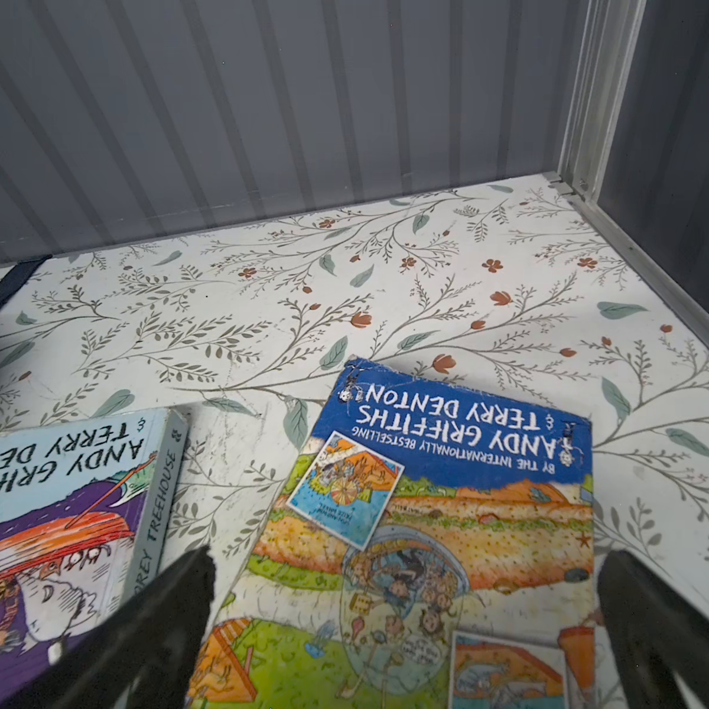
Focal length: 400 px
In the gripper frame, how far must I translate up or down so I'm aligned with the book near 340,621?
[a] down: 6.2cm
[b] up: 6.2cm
[a] down: 6.2cm
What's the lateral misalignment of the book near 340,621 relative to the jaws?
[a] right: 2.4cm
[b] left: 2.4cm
[b] left: 2.4cm
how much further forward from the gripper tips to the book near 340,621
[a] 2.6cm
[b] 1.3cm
[a] 2.6cm
